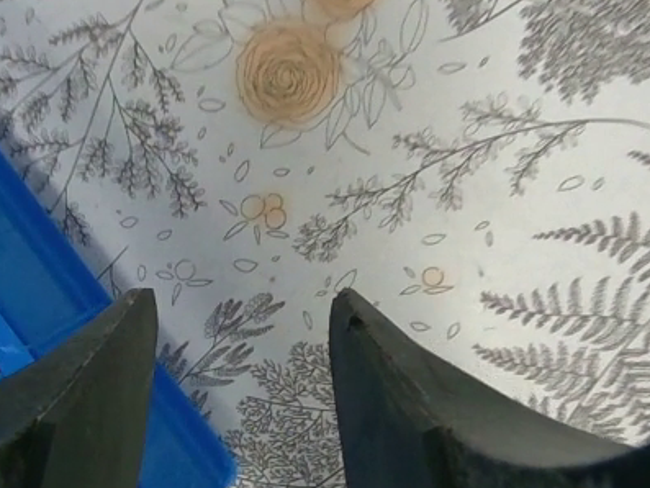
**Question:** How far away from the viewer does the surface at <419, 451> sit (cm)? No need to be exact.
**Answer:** 7

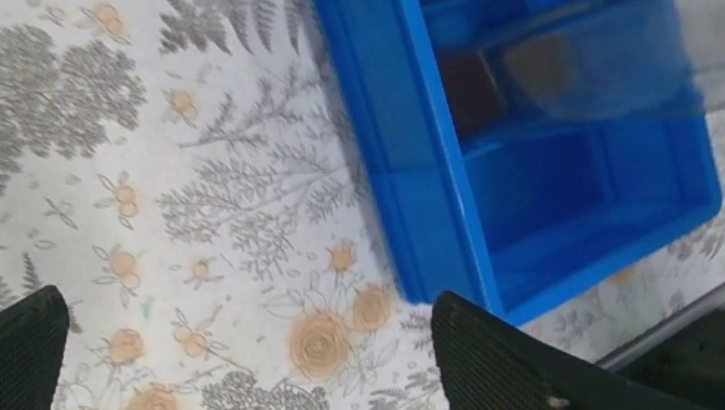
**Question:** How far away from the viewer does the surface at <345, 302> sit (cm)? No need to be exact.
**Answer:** 39

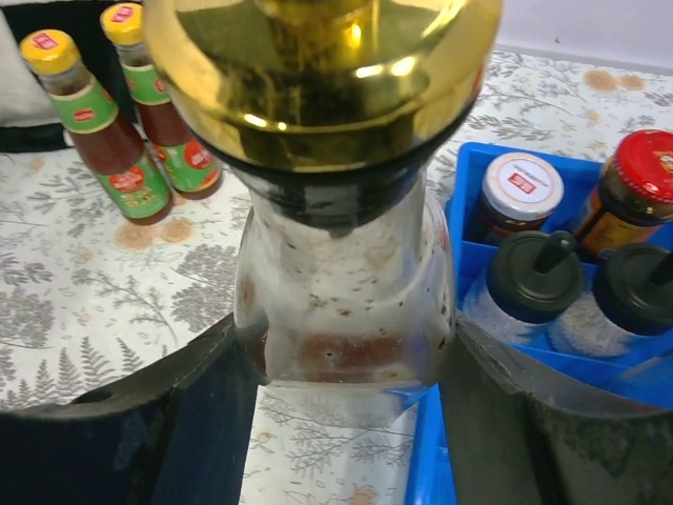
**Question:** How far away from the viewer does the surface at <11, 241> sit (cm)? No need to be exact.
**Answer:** 46

